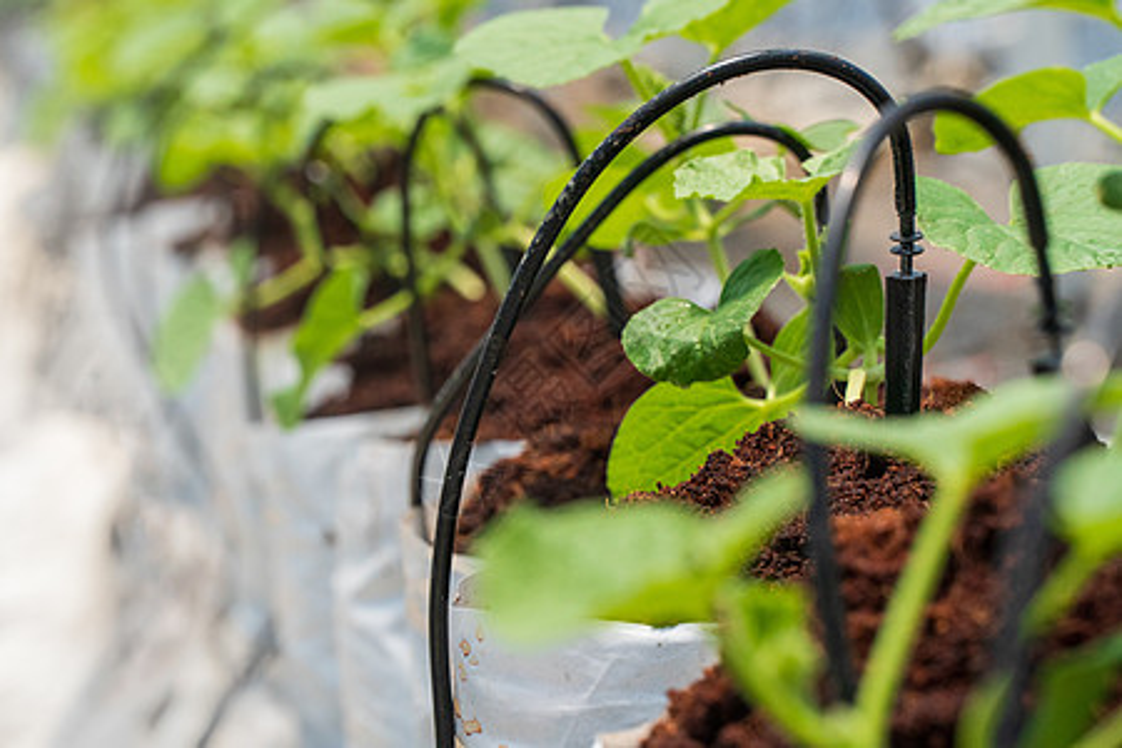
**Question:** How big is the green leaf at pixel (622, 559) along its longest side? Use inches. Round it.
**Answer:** Looks like 4 in.

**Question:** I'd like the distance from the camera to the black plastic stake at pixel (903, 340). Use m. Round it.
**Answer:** Depth: 0.77 m.

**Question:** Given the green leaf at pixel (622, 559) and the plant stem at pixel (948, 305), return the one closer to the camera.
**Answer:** Going with the green leaf.

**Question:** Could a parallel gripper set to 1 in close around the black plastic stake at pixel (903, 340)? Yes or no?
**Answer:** yes

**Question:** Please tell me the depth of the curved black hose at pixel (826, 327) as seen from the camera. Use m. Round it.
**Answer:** Roughly 0.59 m.

